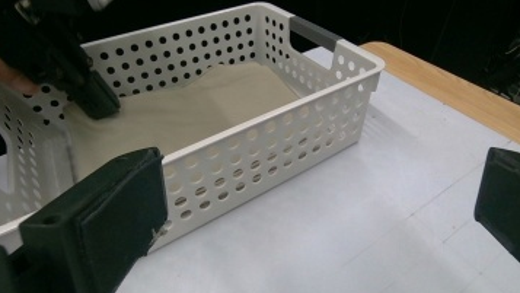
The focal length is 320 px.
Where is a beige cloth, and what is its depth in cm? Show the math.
Position in the image: (166, 118)
Opposite edges: (72, 142), (282, 82)
Size in pixels = √((282 − 72)² + (142 − 82)²) = 218 px
Physical size ≈ 22.5 cm
Distance from the camera = focal length × physical size ÷ size in pixels = 320 × 22.5 ÷ 218 = 33.0 cm
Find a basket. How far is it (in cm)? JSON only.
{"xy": [226, 168], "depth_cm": 22.4}
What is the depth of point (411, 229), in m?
0.243
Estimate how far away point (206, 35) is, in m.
0.366
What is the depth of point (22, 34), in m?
0.225
